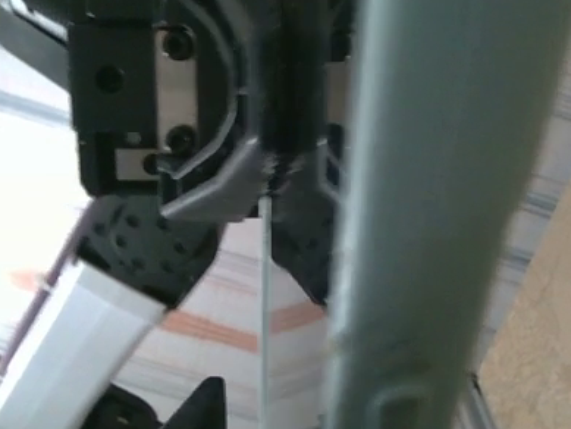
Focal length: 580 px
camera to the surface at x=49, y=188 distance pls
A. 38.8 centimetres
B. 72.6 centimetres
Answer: B. 72.6 centimetres
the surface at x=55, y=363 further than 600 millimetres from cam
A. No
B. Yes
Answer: A. No
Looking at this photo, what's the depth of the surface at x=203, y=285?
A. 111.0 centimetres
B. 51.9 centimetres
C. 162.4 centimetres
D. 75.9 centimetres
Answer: D. 75.9 centimetres
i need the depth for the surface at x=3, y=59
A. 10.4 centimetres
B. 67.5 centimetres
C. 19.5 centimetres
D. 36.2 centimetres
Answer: B. 67.5 centimetres
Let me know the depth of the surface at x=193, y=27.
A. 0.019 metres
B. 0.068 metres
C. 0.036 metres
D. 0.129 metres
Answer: D. 0.129 metres
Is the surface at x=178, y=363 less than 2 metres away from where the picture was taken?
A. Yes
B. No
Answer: A. Yes
